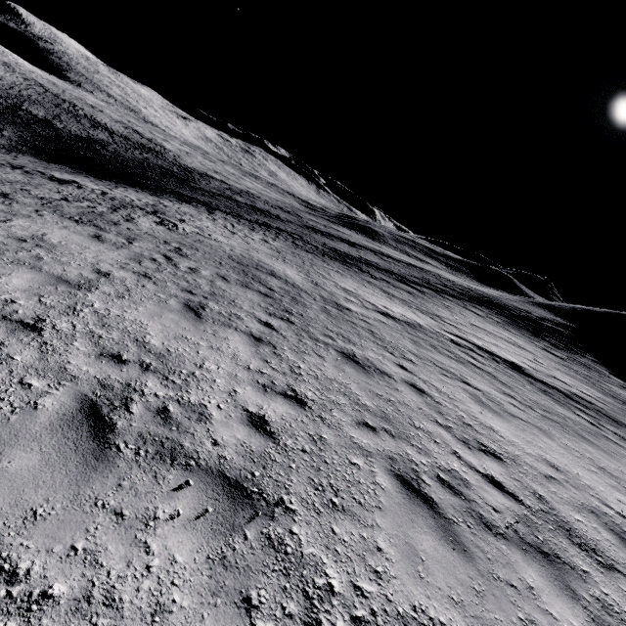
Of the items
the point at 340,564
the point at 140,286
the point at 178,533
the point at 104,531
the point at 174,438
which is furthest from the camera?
the point at 140,286

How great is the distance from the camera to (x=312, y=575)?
2771 millimetres

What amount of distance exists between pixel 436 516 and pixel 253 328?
17.5 ft

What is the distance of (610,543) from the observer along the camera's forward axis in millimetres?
4934

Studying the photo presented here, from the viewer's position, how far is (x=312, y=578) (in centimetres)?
275

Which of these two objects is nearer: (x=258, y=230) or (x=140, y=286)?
(x=140, y=286)

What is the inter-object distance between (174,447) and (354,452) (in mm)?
2484

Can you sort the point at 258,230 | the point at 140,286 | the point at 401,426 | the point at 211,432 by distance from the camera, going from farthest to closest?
the point at 258,230 → the point at 140,286 → the point at 401,426 → the point at 211,432

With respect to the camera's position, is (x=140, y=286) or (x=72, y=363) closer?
(x=72, y=363)

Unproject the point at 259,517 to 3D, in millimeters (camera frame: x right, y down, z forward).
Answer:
(-527, 2025, 3094)

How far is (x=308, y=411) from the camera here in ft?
17.0

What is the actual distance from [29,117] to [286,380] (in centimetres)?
8528

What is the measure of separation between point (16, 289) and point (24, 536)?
4861 millimetres

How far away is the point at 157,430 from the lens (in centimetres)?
363

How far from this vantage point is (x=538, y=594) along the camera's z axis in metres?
3.48

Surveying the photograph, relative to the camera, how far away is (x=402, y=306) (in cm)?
2077

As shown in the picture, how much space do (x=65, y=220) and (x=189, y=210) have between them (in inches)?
830

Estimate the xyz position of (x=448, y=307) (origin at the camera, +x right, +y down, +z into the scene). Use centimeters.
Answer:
(1152, -46, 2661)

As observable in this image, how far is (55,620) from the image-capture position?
194 centimetres

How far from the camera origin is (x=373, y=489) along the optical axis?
4035 mm

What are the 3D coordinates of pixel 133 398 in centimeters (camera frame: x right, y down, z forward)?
(-227, 108, 396)

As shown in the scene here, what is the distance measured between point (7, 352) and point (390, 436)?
18.4 ft

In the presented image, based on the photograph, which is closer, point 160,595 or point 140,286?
point 160,595
